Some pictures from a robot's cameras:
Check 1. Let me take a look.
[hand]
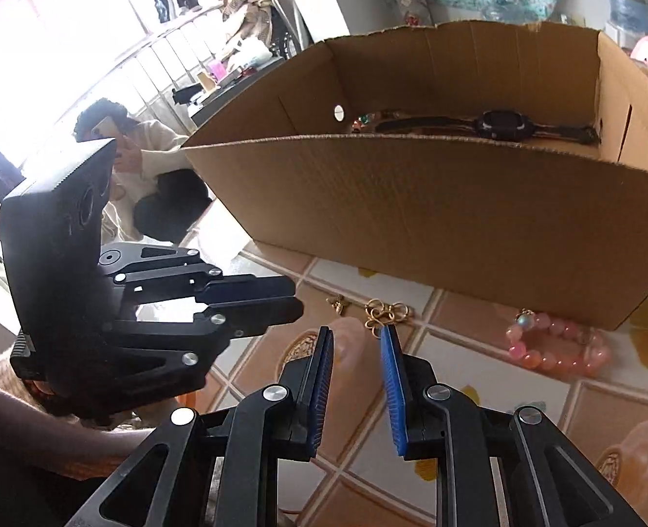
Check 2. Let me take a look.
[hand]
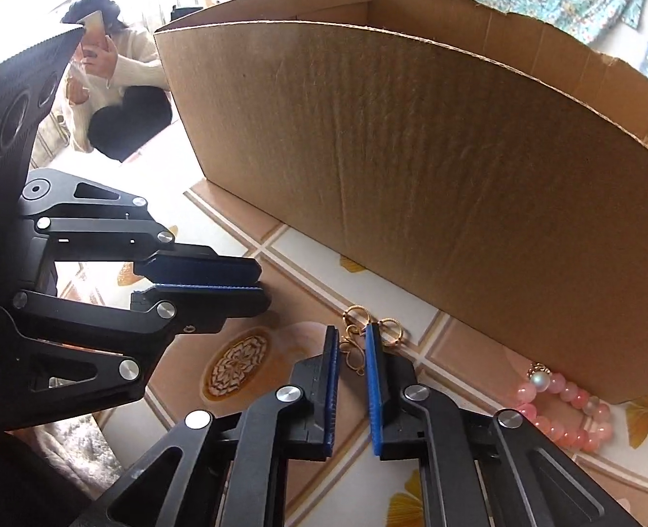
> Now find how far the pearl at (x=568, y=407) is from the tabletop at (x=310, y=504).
0.123 m
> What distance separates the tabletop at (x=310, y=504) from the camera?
0.089 m
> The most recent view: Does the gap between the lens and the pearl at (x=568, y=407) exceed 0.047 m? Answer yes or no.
Yes
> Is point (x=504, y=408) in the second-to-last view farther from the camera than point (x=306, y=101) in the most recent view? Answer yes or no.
Yes
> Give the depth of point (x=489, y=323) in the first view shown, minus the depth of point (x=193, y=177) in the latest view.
-0.054 m
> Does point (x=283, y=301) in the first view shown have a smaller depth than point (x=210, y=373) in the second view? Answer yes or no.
No
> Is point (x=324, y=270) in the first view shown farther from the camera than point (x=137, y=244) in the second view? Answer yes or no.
Yes
